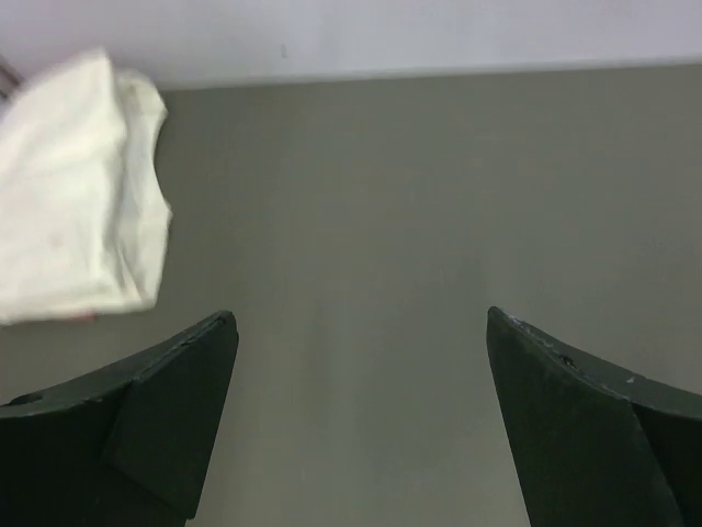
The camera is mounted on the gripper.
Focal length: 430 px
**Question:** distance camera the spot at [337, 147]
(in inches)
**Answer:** 18.5 in

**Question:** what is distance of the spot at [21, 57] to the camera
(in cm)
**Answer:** 49.7 cm

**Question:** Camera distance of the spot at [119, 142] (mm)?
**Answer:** 424 mm

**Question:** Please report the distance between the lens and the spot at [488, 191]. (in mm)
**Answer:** 433 mm

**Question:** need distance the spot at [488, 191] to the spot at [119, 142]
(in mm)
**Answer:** 374 mm

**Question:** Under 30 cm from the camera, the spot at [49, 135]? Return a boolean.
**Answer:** false

